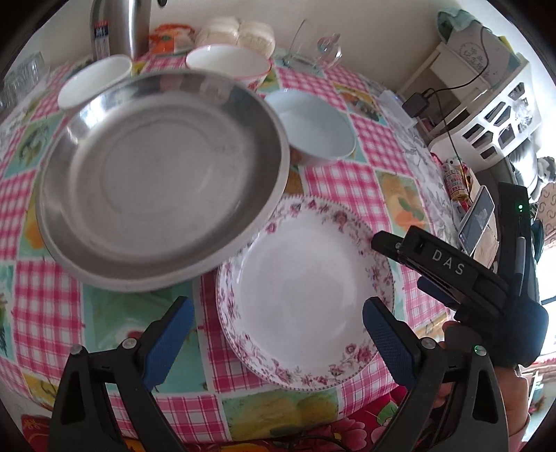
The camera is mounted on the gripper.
Looking at the large steel plate located at (x=163, y=181) and the floral-rimmed white plate located at (x=306, y=296), the one further back is the floral-rimmed white plate.
The pale blue bowl located at (x=312, y=125) sits 0.242 metres from the camera.
Between pixel (x=424, y=198) and pixel (x=292, y=120), the one lying at greater depth is pixel (x=424, y=198).
The distance between the lens and pixel (x=296, y=204) is 0.201 metres.
Seen from the camera, of pixel (x=211, y=278) and pixel (x=323, y=112) the further one is pixel (x=323, y=112).
Seen from the camera, pixel (x=249, y=333) lies at a depth of 0.164 metres.
Measured from the camera, pixel (x=101, y=185) is 0.138 metres away.
